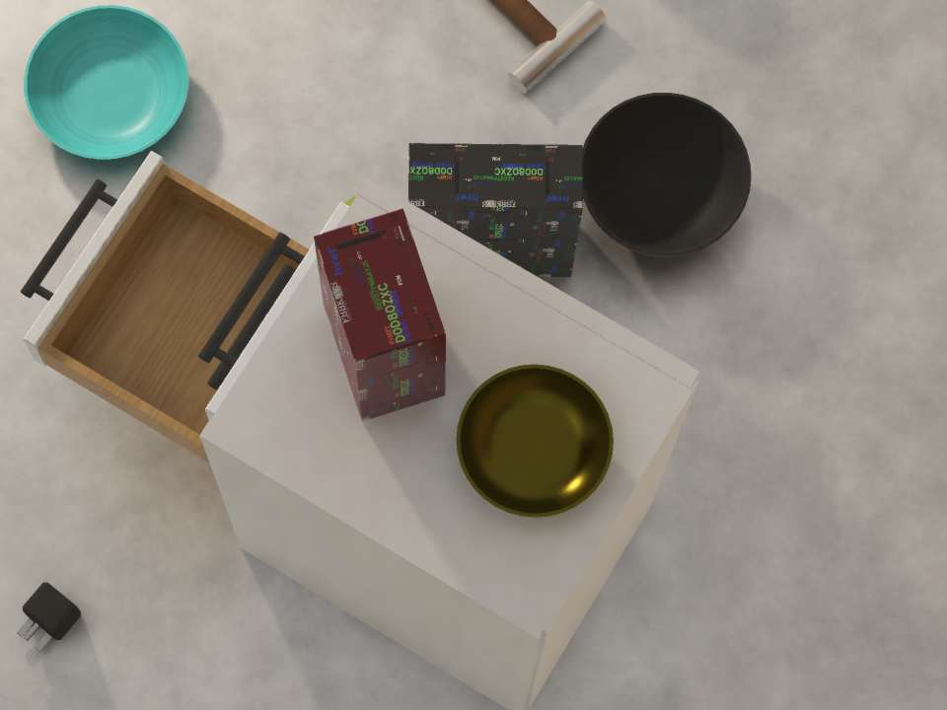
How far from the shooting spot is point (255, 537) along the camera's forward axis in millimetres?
2363

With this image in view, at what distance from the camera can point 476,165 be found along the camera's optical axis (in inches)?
92.86

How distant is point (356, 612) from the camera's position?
2430 mm

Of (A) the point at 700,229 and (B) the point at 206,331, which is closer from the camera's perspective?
(B) the point at 206,331

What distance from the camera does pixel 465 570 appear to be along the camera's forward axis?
2020 millimetres

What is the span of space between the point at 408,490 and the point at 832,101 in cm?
78.0

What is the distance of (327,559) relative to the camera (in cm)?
224.1

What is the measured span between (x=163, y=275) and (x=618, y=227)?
463 millimetres

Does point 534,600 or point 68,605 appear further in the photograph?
point 68,605

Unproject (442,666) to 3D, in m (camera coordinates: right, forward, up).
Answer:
(-0.029, 2.425, -0.286)

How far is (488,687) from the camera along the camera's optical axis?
238.3cm

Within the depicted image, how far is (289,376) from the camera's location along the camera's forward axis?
2.06m

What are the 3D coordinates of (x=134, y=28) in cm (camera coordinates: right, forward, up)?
(-33.2, 259.1, 32.1)

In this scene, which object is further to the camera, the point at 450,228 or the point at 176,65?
the point at 176,65

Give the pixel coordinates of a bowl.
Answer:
[106,82]

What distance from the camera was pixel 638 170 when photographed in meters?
2.58

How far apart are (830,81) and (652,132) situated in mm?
189

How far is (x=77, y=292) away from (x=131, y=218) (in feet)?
0.27
